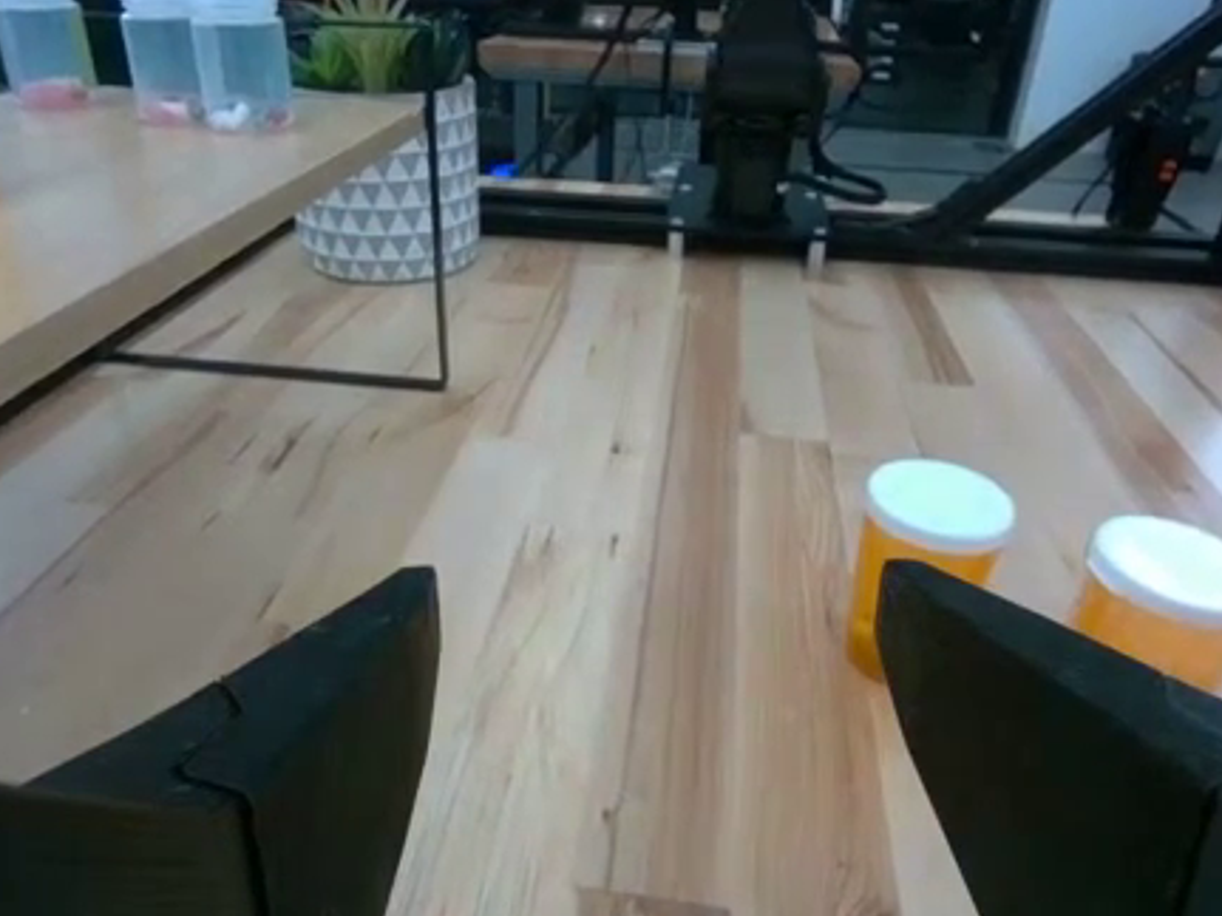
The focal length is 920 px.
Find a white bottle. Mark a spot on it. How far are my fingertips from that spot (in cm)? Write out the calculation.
Where the fingertips would meet: pixel (658, 608), depth: about 11.0 cm
White bottle: pixel (239, 29), depth: about 34.3 cm
Forward = object depth - fingertip depth = 34.3 - 11.0 = 23.3 cm
Right of the fingertips: about -13.5 cm
Down from the fingertips: about -17.6 cm
Distance = sqrt(forward^2 + right^2 + down^2) = sqrt(23.3^2 + (-13.5)^2 + (-17.6)^2) = 32.2 cm
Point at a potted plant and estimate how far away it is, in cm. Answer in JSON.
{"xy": [367, 225], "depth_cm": 61.5}
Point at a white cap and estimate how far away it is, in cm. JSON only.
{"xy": [1161, 562], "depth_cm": 25.9}
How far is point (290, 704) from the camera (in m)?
0.070
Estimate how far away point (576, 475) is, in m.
0.422
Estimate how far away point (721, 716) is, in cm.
29.6
